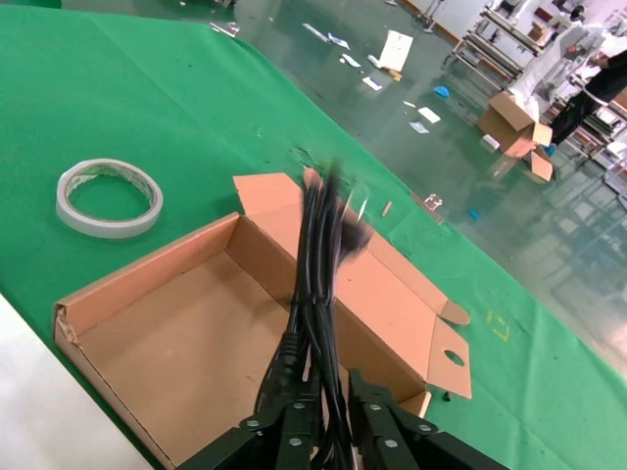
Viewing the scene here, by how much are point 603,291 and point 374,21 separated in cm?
423.3

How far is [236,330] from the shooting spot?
346mm

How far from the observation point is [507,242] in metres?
2.87

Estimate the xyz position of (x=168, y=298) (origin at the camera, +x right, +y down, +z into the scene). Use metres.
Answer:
(-0.128, 0.053, 0.332)

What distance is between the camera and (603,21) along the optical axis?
571.8cm

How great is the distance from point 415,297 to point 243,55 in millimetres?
555

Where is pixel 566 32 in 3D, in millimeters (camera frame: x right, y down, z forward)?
(3007, -2453, 4544)

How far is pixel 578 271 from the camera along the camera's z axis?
3213 mm

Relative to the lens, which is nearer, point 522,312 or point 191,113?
point 191,113

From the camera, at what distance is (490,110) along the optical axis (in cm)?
386.0

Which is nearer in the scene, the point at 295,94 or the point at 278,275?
the point at 278,275

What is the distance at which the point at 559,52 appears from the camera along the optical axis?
465.9cm

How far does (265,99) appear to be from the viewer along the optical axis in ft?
2.16

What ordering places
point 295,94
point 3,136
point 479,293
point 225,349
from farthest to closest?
point 295,94 > point 479,293 > point 3,136 > point 225,349

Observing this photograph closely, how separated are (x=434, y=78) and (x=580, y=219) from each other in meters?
2.36

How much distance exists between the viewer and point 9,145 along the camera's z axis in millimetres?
355

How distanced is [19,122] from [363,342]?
401 mm

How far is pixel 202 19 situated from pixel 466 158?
8.181 feet

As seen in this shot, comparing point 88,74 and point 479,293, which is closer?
point 88,74

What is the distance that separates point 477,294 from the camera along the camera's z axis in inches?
22.84

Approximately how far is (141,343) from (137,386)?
0.110 ft

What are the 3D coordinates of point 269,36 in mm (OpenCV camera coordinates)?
(-367, -1613, 3064)

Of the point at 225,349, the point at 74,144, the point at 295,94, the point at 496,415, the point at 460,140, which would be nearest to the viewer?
the point at 225,349
